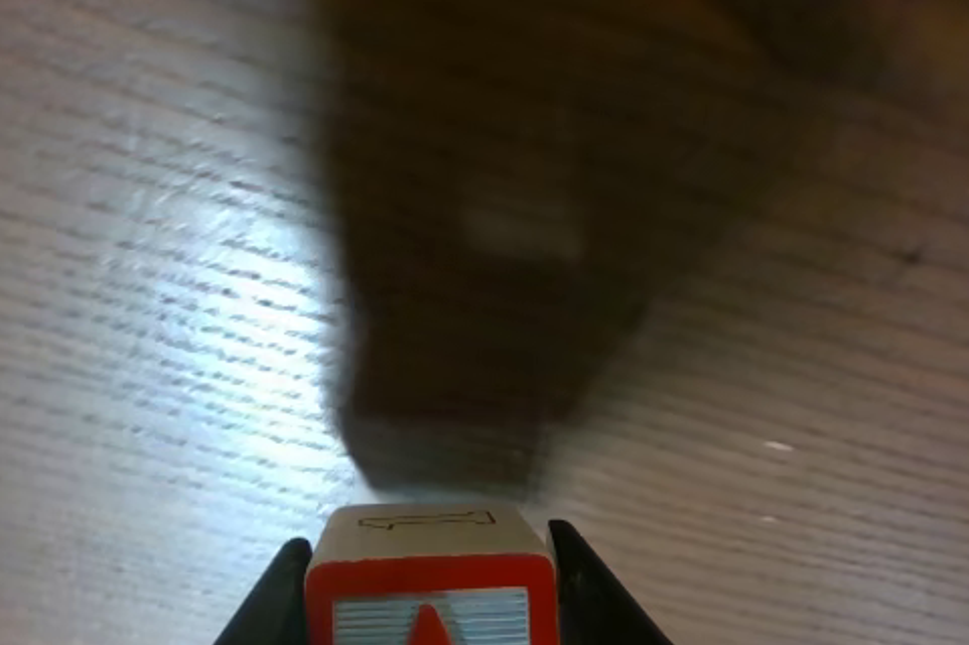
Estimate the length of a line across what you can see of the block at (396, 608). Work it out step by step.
Real size ≈ 2.9 cm
Endpoints: (307, 608), (557, 608)
Size in pixels = 557 - 307 = 250 px
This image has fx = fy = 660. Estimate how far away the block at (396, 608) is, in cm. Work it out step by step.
Distance from the camera = focal length · real size / size in pixels = 660 · 2.9 / 250 = 7.7 cm
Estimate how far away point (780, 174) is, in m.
0.085
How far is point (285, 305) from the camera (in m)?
0.096
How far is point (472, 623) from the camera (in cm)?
7.5
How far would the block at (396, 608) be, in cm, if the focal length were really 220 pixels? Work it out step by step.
Distance from the camera = focal length · real size / size in pixels = 220 · 2.9 / 250 = 2.6 cm
